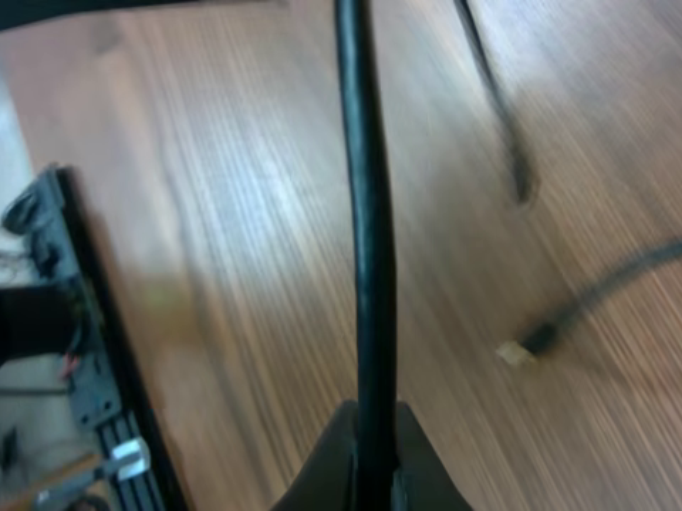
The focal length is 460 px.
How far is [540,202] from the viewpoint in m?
0.25

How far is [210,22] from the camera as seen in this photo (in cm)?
37.8

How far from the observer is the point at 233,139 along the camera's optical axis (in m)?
0.36

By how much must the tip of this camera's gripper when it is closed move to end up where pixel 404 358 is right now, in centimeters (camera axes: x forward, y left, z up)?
(19.9, -3.4, -3.1)

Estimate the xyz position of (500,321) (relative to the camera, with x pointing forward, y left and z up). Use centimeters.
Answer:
(26.4, -9.4, -3.9)

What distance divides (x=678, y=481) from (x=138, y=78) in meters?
0.49

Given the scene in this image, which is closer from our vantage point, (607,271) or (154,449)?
(607,271)

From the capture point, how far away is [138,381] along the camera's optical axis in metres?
0.42

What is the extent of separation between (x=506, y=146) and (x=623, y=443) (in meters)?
0.17

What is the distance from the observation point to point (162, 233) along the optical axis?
0.40m

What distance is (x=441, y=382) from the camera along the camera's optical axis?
0.28 metres

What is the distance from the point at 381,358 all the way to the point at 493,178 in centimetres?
22.2

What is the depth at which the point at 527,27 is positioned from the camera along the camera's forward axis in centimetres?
25.7

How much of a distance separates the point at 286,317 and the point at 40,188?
0.971 feet

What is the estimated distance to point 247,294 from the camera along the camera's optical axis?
0.36 meters

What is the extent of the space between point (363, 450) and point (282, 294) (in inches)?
10.78

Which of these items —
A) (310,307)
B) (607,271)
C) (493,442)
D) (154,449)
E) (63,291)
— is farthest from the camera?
(63,291)

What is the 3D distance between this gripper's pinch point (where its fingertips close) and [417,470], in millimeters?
31

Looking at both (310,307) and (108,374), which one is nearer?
(310,307)

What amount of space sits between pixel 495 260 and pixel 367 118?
0.21 m

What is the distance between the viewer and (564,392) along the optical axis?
0.808 ft

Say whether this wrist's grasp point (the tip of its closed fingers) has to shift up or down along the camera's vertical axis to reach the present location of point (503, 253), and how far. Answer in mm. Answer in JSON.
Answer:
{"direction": "up", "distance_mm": 36}

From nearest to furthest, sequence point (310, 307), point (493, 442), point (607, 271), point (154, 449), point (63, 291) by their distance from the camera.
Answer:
1. point (607, 271)
2. point (493, 442)
3. point (310, 307)
4. point (154, 449)
5. point (63, 291)

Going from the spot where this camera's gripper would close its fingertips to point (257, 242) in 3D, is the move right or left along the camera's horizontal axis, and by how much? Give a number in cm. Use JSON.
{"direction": "left", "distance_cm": 6.9}

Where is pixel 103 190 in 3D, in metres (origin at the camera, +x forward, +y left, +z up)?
(0.444, 0.220, 0.060)

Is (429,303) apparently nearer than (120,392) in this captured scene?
Yes

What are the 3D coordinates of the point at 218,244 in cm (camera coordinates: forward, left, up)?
(37.3, 9.6, 0.8)
